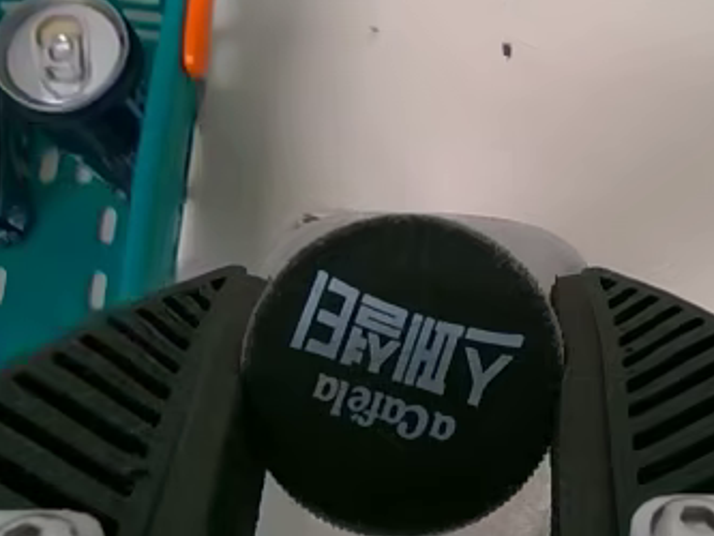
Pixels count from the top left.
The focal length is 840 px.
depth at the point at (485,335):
10.1 cm.
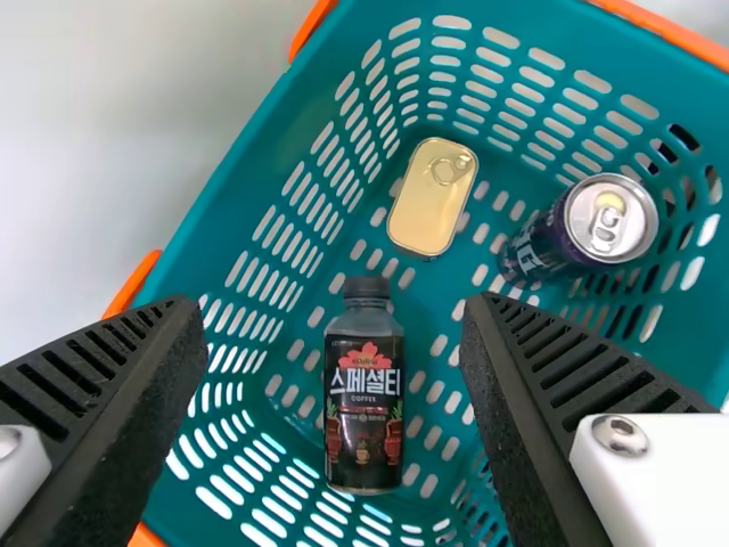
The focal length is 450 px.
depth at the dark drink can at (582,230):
26.3 cm.
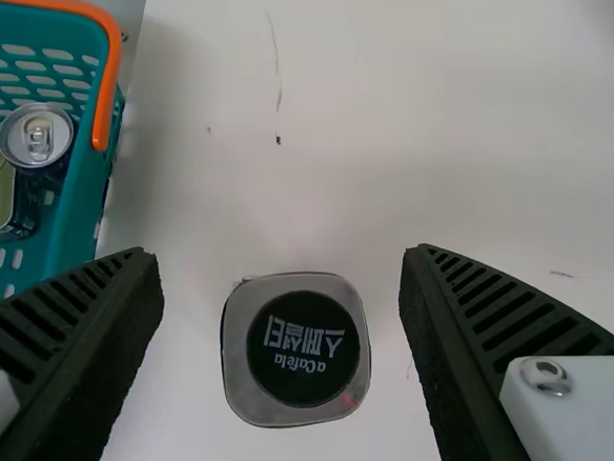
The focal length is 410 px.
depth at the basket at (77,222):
25.8 cm.
